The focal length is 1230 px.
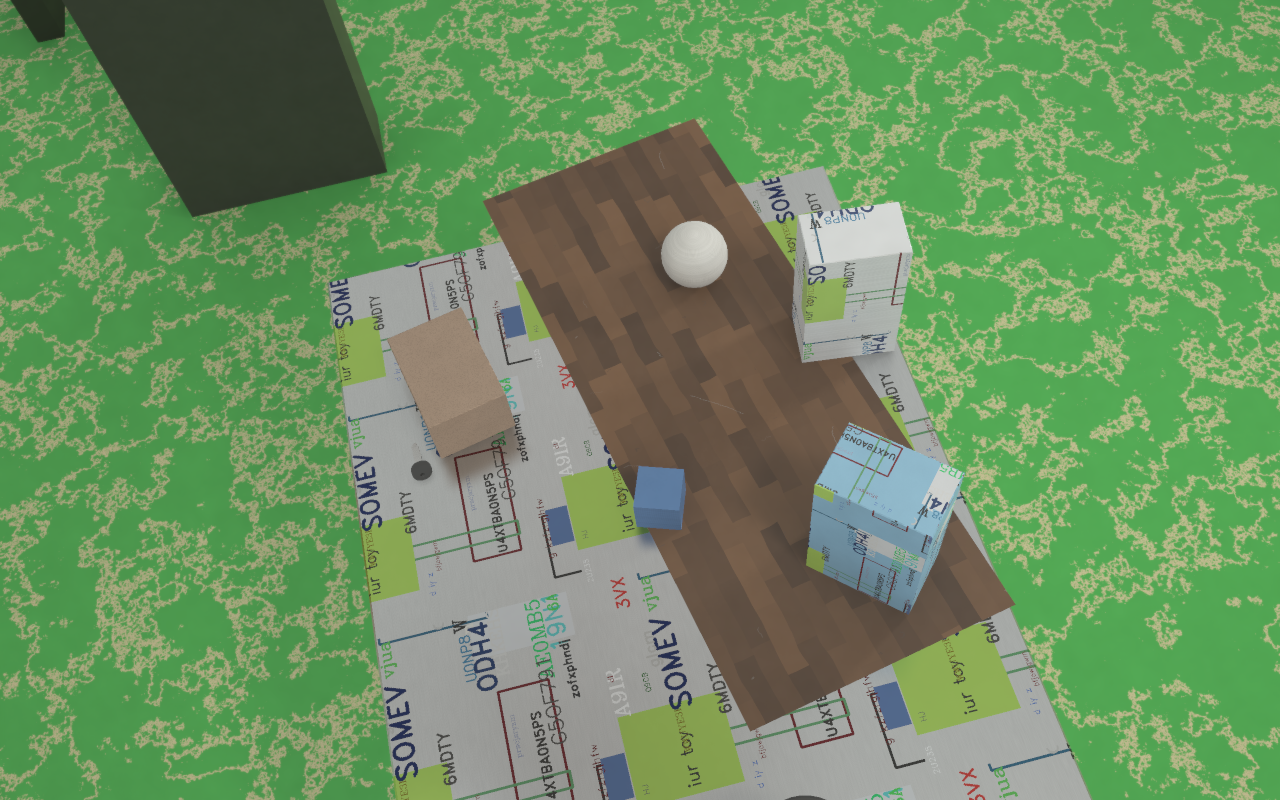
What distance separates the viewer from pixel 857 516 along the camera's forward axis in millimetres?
962

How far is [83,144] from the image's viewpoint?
100.15 inches

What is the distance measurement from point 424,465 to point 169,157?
138.6 centimetres

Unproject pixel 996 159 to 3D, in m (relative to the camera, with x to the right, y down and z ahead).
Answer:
(0.679, -0.458, 2.346)

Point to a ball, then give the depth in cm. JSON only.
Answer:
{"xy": [694, 254], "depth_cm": 120.3}

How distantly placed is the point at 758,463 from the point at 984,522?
36.99 inches

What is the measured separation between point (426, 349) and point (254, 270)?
1.300 m

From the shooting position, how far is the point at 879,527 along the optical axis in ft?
3.141

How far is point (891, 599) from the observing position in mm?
1055

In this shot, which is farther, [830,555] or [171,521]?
[171,521]

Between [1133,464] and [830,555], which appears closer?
[830,555]

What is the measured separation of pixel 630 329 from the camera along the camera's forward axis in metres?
1.236

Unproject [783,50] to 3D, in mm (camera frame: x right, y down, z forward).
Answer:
(295, -719, 2535)

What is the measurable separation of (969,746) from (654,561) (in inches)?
12.10

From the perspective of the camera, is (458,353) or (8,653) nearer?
(458,353)

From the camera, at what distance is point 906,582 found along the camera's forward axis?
3.320ft

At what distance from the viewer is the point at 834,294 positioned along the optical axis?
43.59 inches

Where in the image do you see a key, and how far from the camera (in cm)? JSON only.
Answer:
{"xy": [420, 465], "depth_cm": 117.0}

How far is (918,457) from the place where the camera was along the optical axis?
3.154 ft
